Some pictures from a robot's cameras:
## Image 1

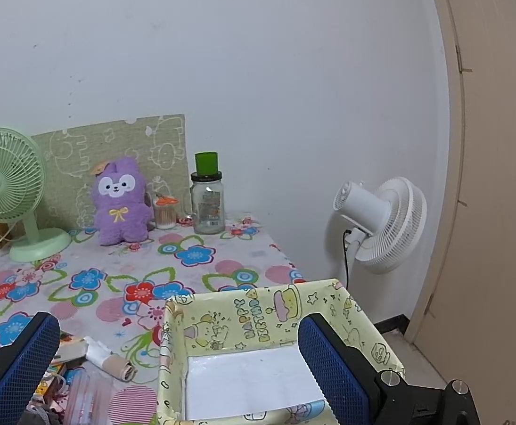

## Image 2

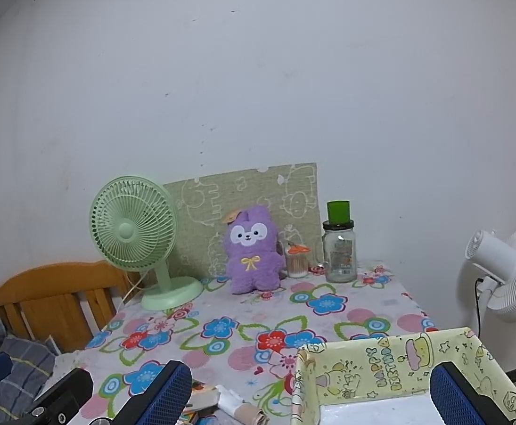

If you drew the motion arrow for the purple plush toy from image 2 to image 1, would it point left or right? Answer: Left.
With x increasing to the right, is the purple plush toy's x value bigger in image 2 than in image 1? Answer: Yes.
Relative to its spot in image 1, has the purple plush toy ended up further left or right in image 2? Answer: Right.
